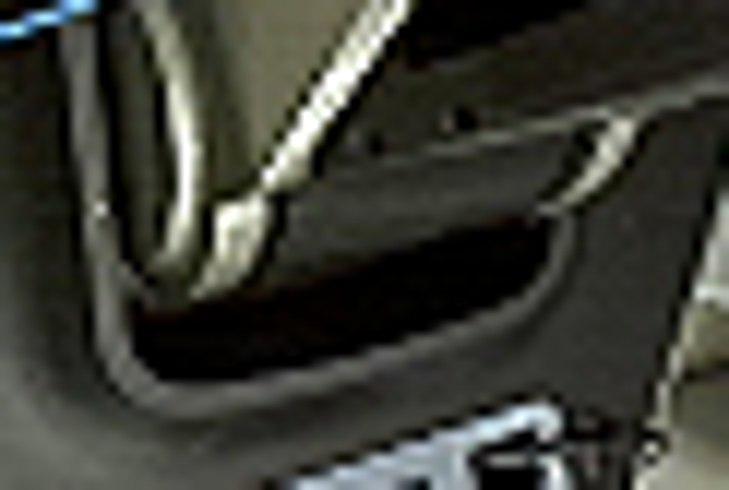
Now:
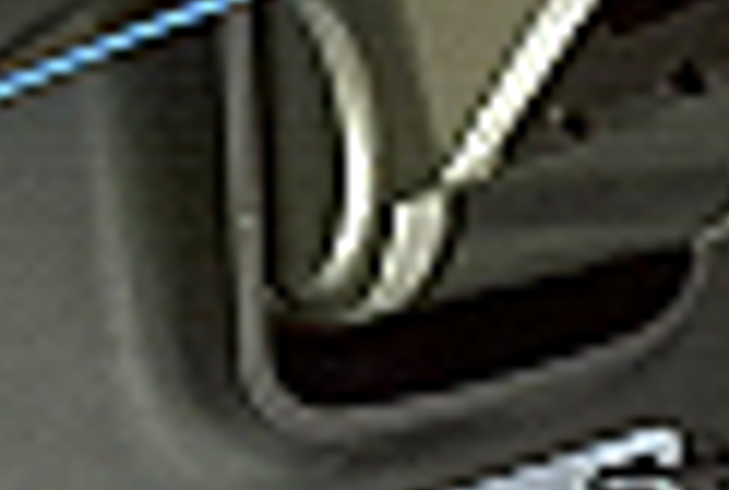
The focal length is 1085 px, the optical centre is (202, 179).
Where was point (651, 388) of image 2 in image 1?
[525, 361]
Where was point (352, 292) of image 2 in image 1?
[189, 273]
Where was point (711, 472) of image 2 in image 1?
[592, 447]
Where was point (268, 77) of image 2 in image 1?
[107, 65]
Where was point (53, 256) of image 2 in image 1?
out of view
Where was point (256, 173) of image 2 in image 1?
[102, 158]
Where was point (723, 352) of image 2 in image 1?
[594, 326]
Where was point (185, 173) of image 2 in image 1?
[37, 162]
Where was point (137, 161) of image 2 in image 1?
out of view
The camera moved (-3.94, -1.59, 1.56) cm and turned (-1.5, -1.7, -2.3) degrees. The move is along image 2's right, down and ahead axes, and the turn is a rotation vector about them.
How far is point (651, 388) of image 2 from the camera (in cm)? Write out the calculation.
Match in image 1: (525, 361)
Lens distortion: small
With the camera's turn undone = (525, 361) rotated by (1.5, 1.7, 2.3) degrees = (552, 347)
Disparity in x = 552 - 651 = -99 px
Pixels from centre = 552 - 202 = 350 px
Depth = (focal length * move right - pixels from centre * move ahead) / disparity = (1085 * (-3.94) - 350 * 1.56) / (-99) = (-4274.9 - 546) / (-99) = -4820.9 / (-99) = 48.7 cm
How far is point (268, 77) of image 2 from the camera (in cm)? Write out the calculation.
Match in image 1: (107, 65)
Lens distortion: small
With the camera's turn undone = (107, 65) rotated by (1.5, 1.7, 2.3) degrees = (144, 33)
Disparity in x = 144 - 268 = -124 px
Pixels from centre = 144 - 202 = -58 px
Depth = (focal length * move right - pixels from centre * move ahead) / disparity = (1085 * (-3.94) - (-58) * 1.56) / (-124) = (-4274.9 - (-90.48)) / (-124) = -4184.42 / (-124) = 33.7 cm
